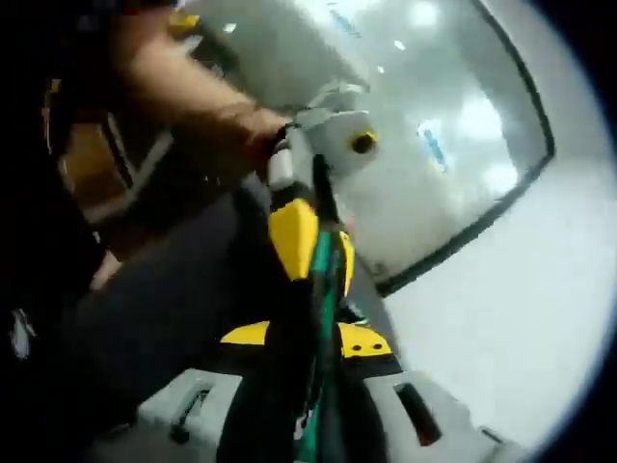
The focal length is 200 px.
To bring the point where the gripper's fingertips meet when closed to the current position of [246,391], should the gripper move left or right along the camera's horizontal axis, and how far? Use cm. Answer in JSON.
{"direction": "left", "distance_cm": 3.1}

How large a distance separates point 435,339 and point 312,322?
669mm

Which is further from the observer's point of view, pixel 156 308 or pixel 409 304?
pixel 409 304

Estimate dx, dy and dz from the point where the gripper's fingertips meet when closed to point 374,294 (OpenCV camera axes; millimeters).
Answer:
(224, 164, 527)

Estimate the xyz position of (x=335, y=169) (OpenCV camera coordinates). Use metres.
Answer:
(0.031, -0.065, 0.205)

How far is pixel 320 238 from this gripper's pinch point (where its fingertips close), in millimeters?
51

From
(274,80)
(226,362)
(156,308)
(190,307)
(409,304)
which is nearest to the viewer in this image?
(226,362)

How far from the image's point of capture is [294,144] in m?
0.162

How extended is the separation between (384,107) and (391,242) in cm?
54.9

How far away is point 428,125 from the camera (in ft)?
2.011

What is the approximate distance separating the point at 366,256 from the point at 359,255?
0.113ft

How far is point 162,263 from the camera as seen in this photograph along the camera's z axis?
0.127 metres

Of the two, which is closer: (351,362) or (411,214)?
(351,362)

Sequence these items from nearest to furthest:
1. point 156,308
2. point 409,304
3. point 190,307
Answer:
1. point 156,308
2. point 190,307
3. point 409,304

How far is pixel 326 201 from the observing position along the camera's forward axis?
0.604 feet

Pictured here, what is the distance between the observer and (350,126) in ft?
0.546

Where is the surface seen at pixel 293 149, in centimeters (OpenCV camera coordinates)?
(-1.0, -6.6, 15.8)

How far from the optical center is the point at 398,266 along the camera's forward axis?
84.8 centimetres

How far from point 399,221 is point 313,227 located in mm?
746

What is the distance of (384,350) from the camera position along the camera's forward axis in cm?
7.2

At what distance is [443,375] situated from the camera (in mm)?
378

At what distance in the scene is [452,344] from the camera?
441 millimetres

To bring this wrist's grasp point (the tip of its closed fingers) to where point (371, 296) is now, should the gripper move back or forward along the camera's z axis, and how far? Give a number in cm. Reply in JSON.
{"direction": "forward", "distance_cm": 46.4}

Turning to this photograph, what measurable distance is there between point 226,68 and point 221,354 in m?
0.937

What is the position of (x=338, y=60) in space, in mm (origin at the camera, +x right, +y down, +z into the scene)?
(124, -650, 567)

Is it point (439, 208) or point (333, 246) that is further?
point (439, 208)

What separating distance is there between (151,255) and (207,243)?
0.064 meters
